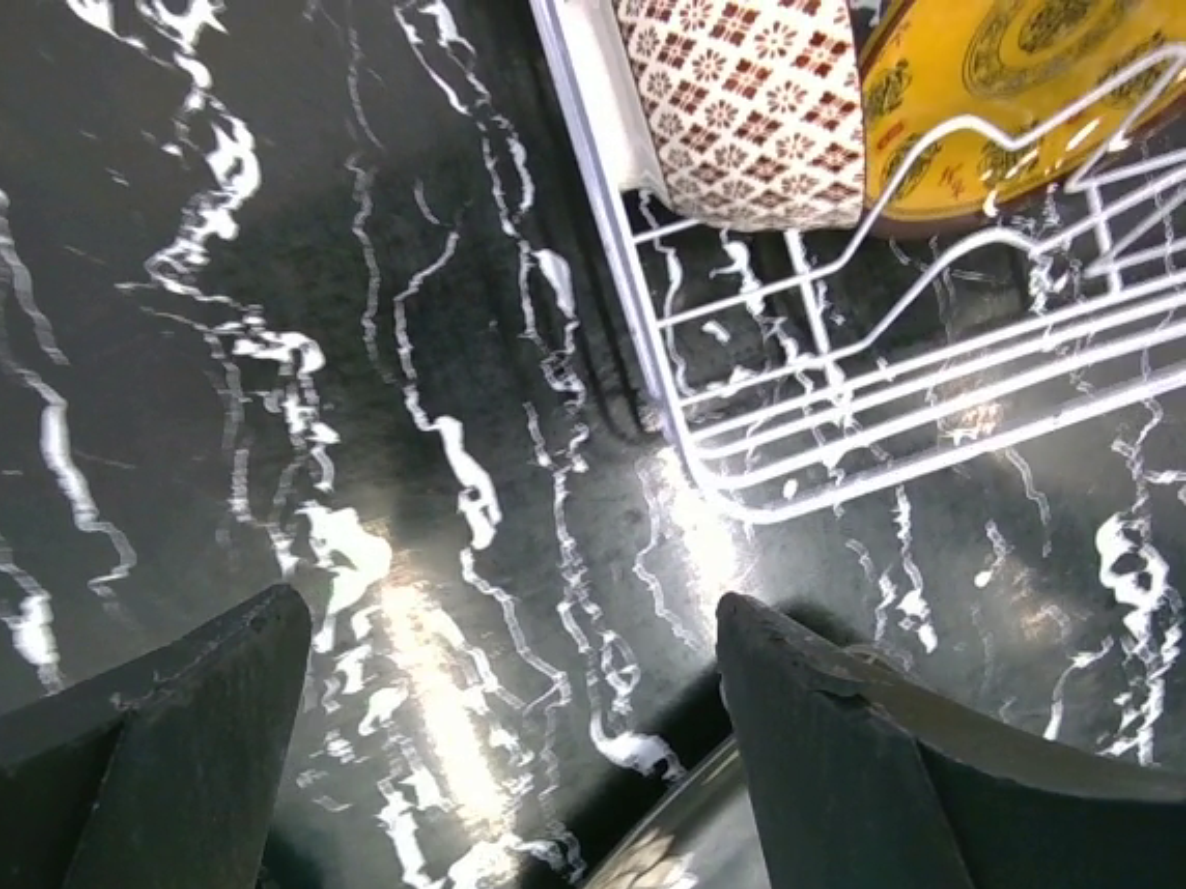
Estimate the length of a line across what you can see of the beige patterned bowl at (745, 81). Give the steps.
Physical span ≈ 5.1 cm
Edges: (645, 115), (861, 115)
Span in the image = 861 − 645 = 216 px
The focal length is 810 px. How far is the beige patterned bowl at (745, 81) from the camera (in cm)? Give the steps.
Depth = focal length × physical span ÷ span in the image = 810 × 5.1 ÷ 216 = 19.1 cm
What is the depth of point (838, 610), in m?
0.326
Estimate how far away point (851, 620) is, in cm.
32.7
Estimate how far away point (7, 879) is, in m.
0.063
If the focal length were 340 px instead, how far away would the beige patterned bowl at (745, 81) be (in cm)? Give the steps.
Depth = focal length × physical span ÷ span in the image = 340 × 5.1 ÷ 216 = 8.0 cm
